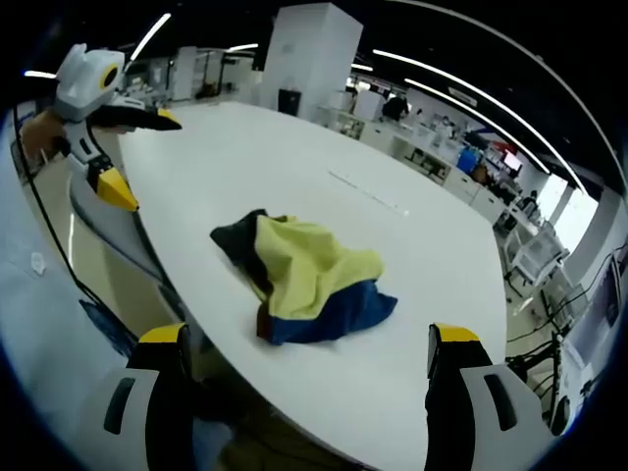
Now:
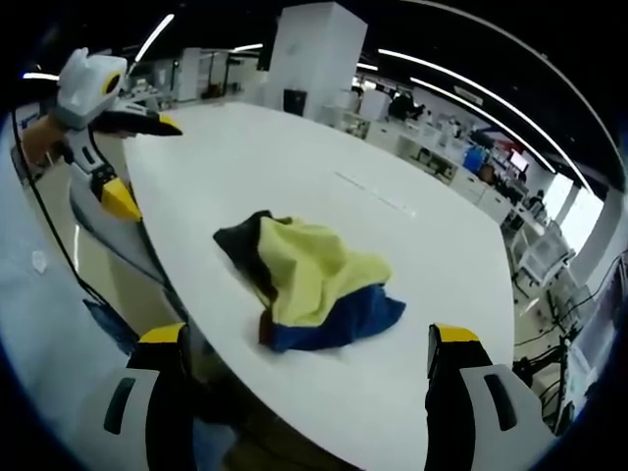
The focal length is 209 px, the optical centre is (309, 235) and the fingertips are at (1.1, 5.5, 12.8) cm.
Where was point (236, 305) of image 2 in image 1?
[234, 301]
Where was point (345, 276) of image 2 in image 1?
[339, 271]
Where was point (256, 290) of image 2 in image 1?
[253, 286]
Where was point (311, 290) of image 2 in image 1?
[306, 285]
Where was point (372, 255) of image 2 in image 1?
[365, 252]
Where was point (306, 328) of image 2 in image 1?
[302, 321]
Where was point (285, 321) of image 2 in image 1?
[281, 314]
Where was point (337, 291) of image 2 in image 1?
[331, 286]
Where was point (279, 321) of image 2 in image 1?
[275, 314]
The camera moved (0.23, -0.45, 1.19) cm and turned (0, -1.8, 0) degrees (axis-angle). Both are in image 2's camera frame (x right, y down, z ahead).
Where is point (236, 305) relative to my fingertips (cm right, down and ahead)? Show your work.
Match in image 1: (234, 301)
Lens distortion: small
Corrected for the turn = (234, 301) rotated by (0, 1.8, 0) degrees = (241, 300)
Parallax in x = 241 − 236 = 5 px, too small to triangulate
Estimated depth ≈ 27.4 cm
Right of the camera ≈ -10.4 cm
Down from the camera ≈ 10.0 cm
Offset = (right, down, depth) − fingertips = (-10.4, 10.0, 27.4) − (1.1, 5.5, 12.8) = (-11.5, 4.5, 14.6) cm
Is that point where the fingertips would close? no
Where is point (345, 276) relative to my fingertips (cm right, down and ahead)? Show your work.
Match in image 1: (339, 271)
Lens distortion: small
Corrected for the turn = (339, 271) rotated by (0, 1.8, 0) degrees = (346, 271)
Parallax in y = 271 − 276 = -5 px, too small to triangulate
Estimated depth ≈ 29.8 cm
Right of the camera ≈ 5.3 cm
Down from the camera ≈ 5.9 cm
Offset = (right, down, depth) − fingertips = (5.3, 5.9, 29.8) − (1.1, 5.5, 12.8) = (4.2, 0.4, 17.0) cm
Is that point where the fingertips would close? no
